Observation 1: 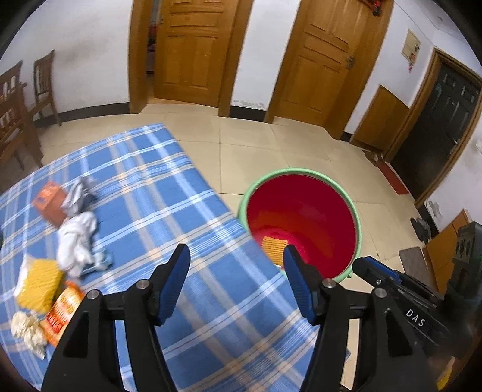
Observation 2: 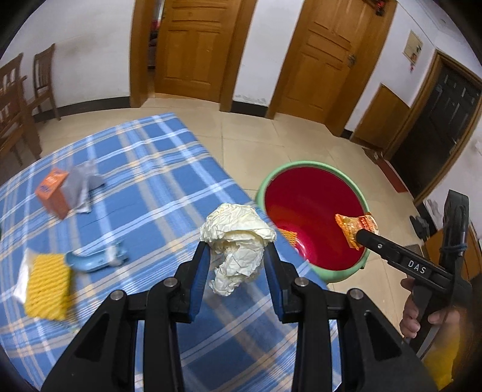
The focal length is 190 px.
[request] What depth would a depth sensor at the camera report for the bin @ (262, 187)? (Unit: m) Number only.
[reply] 0.32
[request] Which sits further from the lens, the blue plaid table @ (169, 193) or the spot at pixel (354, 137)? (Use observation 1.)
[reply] spot at pixel (354, 137)
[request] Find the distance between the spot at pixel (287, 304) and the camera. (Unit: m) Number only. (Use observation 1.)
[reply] 0.18
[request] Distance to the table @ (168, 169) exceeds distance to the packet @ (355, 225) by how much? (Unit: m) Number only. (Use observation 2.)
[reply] 0.06
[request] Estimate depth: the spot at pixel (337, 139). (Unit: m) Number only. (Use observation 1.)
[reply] 1.92
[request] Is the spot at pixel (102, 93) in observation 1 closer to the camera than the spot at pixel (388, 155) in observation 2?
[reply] Yes.
